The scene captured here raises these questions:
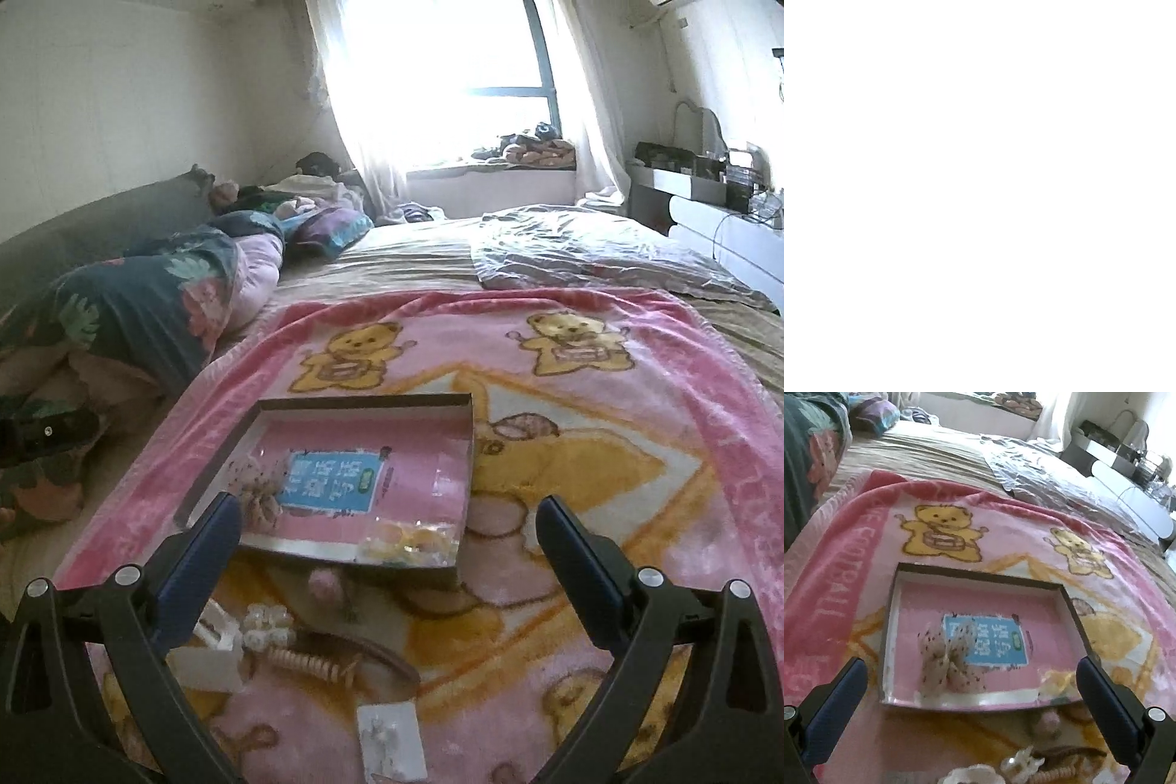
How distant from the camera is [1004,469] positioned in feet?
3.217

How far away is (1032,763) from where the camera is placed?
0.234 m

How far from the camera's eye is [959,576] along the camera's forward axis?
1.387 ft

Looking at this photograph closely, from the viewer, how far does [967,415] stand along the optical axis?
229.2cm

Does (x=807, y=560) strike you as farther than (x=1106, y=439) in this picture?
No

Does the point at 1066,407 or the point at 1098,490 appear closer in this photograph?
the point at 1098,490

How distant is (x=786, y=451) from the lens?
0.269m

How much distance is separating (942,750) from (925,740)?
0.022 m

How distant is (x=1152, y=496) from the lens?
5.851 feet

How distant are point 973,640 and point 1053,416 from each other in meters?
2.897

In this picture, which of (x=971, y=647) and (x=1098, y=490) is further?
(x=1098, y=490)

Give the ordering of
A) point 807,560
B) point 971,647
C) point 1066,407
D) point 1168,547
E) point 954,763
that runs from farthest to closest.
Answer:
point 1066,407
point 1168,547
point 807,560
point 971,647
point 954,763

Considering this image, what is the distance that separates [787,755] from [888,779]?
0.669 ft

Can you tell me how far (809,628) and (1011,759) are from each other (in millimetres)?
308

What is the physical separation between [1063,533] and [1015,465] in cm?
58.8

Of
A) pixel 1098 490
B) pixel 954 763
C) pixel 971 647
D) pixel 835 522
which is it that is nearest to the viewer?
pixel 954 763

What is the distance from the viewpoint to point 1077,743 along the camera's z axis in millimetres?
287

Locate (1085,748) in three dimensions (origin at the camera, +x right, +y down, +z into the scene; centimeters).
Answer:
(13.8, 20.5, 26.3)

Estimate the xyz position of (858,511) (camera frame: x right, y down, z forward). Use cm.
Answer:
(-26.0, -16.6, 49.5)

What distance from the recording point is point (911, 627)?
0.352m

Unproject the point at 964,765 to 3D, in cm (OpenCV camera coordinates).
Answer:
(-1.6, 19.8, 23.6)

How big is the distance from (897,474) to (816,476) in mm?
276

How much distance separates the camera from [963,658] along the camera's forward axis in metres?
0.315
